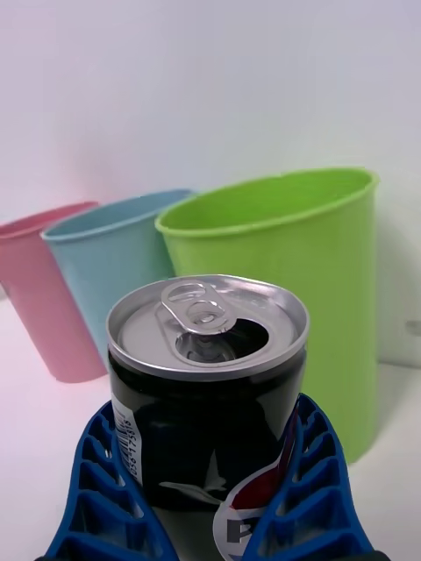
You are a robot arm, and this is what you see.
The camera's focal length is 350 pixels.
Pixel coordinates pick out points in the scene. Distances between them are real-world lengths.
Straight-line distance, pixel (116, 294) to pixel (56, 83): 33 cm.
Pixel (44, 35) has a depth from the camera of 43 cm.
Weighing pixel (240, 110) against pixel (56, 83) for camera distance, the nearer is pixel (240, 110).
The camera sees pixel (116, 294) at a depth of 32 cm.
The depth at pixel (310, 97) is 30 cm.
The photo places pixel (153, 90) at a depth of 38 cm.
